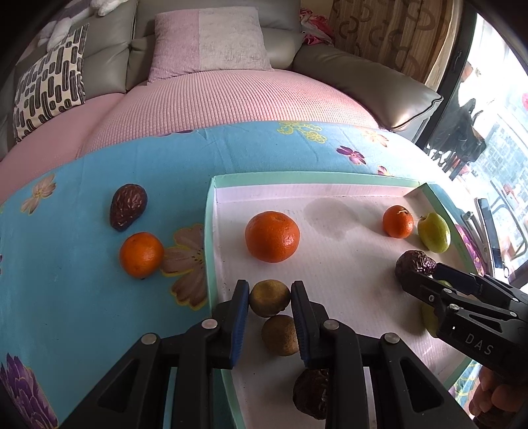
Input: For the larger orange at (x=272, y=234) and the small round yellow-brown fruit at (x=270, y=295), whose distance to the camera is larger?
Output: the larger orange
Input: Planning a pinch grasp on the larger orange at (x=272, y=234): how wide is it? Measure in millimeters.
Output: 38 millimeters
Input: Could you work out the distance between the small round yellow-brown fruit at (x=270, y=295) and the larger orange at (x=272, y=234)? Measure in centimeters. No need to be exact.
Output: 4 centimeters
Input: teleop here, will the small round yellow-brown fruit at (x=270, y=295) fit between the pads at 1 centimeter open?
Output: no
